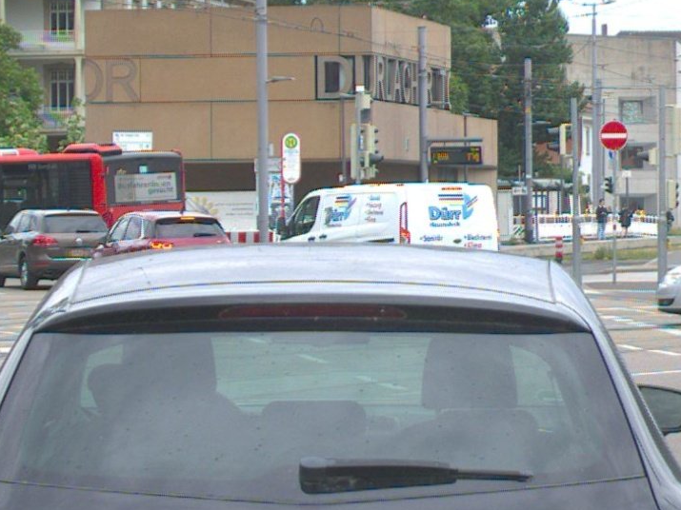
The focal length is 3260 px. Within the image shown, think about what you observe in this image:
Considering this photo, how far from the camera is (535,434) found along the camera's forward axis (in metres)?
5.83

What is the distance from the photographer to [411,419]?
566 centimetres

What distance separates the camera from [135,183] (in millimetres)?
76166

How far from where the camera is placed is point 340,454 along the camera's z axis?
18.7 ft

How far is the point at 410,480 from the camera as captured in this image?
5765 mm

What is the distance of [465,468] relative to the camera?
5.75 metres

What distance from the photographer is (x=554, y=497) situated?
5810 mm

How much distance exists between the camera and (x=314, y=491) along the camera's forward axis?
18.8 feet
